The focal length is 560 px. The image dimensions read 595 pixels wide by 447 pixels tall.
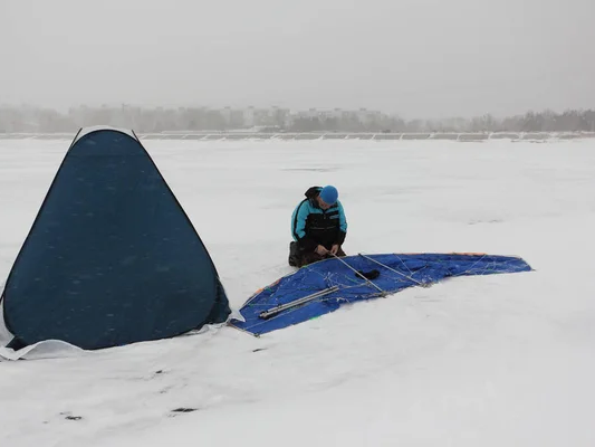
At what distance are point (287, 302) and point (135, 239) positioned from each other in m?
1.34

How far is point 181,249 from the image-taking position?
167 inches

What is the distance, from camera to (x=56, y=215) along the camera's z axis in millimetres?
4007

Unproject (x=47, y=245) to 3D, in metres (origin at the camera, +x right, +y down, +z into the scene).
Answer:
(-1.77, 0.15, 3.97)

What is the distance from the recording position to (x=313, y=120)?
166ft

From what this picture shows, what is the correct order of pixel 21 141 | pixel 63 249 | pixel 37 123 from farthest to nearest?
pixel 37 123 → pixel 21 141 → pixel 63 249

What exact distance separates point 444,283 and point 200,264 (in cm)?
227

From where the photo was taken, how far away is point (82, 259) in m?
3.98

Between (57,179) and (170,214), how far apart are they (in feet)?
2.72

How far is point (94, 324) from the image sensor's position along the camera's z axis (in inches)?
154

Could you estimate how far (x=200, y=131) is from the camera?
139 ft

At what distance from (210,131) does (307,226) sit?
120 ft

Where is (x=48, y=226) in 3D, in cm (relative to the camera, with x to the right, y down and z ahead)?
(-177, 2, 399)

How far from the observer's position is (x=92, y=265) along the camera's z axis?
13.1 feet

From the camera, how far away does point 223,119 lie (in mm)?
57571

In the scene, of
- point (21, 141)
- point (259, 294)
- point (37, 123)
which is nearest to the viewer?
point (259, 294)

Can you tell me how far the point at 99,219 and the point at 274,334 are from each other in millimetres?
1505

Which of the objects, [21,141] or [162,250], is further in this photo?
[21,141]

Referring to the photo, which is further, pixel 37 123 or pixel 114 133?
pixel 37 123

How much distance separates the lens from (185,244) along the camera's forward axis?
4279 mm

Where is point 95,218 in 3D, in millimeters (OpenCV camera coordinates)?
(-1450, -36, 4027)

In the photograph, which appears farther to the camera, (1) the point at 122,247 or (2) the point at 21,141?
(2) the point at 21,141

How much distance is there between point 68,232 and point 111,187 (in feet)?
1.44
